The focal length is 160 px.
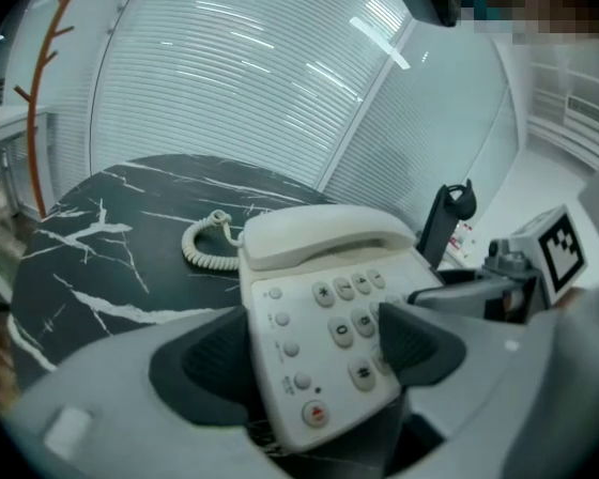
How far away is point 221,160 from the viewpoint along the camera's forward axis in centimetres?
51.3

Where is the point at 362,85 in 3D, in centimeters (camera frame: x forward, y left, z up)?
(51.3, -27.7, 69.1)

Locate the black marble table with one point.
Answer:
(89,268)

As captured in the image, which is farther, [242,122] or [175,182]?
[242,122]

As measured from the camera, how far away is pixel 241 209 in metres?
0.336

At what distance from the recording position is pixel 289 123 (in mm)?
589

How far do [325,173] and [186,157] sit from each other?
55.8 centimetres

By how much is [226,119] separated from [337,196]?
2.126ft

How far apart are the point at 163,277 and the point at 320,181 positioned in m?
0.706

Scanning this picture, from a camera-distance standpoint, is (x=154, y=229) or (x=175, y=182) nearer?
(x=154, y=229)

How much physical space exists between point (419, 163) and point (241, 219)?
116.5 cm

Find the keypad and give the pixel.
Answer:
[350, 326]

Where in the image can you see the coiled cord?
(190, 248)

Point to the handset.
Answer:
(323,238)

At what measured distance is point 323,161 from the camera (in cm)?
71.6

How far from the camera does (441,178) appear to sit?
3.215ft

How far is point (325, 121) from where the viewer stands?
1.979ft

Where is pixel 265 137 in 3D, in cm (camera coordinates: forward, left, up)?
(60.6, 14.7, 43.3)

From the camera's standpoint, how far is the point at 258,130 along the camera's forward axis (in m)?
0.584

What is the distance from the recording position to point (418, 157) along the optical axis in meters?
0.827
